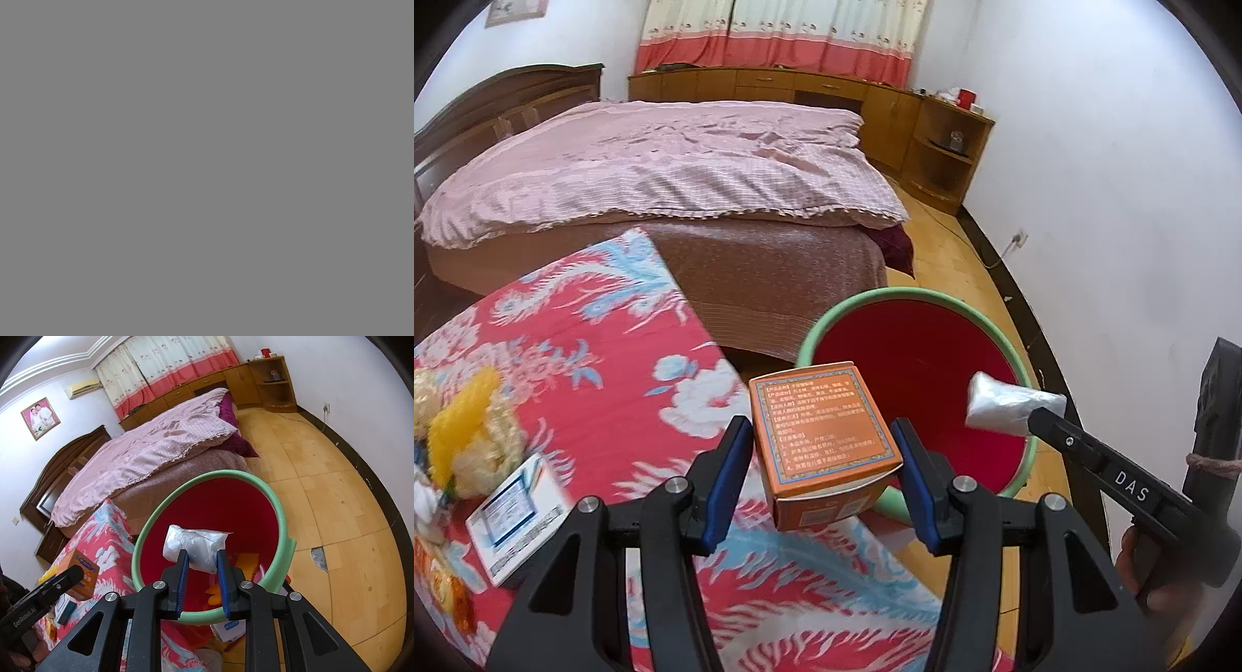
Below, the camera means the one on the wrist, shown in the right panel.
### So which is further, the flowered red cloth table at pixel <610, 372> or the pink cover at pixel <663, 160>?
the pink cover

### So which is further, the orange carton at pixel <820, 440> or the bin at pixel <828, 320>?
the bin

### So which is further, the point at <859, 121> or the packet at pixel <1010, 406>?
the point at <859, 121>

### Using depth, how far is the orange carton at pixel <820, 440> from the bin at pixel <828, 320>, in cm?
19.7 cm

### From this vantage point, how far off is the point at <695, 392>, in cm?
19.9 cm

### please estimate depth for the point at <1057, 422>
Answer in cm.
15.4 cm

